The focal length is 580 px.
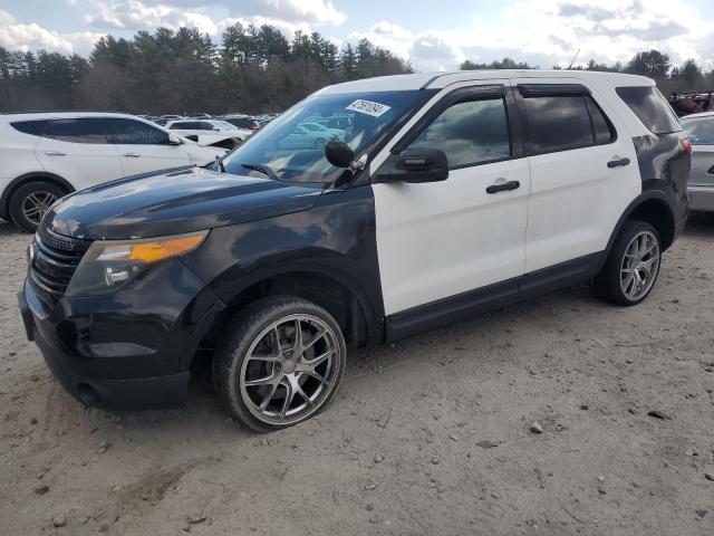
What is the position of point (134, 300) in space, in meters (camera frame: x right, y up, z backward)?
(-0.99, -0.15, -2.59)

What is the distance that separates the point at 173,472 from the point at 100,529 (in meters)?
0.41

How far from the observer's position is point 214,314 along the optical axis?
2.78 metres

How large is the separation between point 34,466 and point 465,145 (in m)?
2.93

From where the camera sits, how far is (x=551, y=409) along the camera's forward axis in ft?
10.8

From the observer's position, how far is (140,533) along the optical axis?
94.5 inches

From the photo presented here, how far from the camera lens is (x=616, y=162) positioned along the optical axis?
431cm

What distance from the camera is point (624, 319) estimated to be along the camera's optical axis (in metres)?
4.61

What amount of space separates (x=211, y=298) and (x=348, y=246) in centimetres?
78

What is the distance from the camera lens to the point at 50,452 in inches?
116

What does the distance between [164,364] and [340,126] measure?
175 cm

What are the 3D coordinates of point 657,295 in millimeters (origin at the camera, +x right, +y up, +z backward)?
(2673, -243, -5168)

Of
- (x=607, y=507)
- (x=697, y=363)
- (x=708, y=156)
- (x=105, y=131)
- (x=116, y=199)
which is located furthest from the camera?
(x=105, y=131)

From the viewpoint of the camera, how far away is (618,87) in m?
4.56

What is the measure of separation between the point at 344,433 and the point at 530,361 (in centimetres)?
150

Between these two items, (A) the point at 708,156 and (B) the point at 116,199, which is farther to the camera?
(A) the point at 708,156

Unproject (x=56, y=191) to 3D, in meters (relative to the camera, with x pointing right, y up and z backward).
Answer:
(-4.15, 1.05, -8.02)

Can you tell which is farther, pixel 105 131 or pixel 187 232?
pixel 105 131

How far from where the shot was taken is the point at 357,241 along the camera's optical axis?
10.2ft

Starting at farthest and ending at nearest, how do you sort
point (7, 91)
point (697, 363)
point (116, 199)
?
point (7, 91) > point (697, 363) > point (116, 199)

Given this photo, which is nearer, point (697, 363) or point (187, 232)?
point (187, 232)

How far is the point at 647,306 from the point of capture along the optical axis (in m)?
4.89

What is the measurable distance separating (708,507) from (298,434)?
6.30 ft
